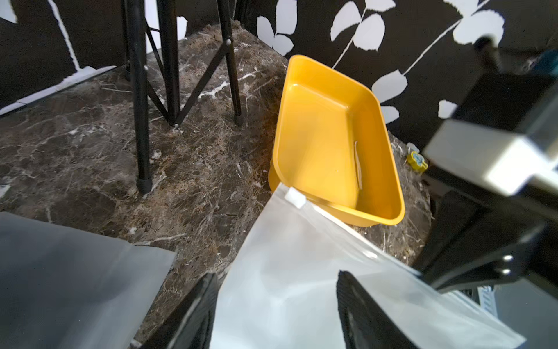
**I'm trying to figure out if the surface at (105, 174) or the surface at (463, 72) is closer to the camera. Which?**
the surface at (105, 174)

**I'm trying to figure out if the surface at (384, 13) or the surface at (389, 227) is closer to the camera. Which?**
the surface at (389, 227)

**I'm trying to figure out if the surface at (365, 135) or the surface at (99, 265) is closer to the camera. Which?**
the surface at (99, 265)

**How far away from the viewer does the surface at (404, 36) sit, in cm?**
about 50 centimeters

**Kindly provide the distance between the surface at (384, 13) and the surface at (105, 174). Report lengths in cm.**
about 67 centimeters

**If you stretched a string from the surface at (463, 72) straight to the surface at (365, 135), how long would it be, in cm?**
about 29 centimeters

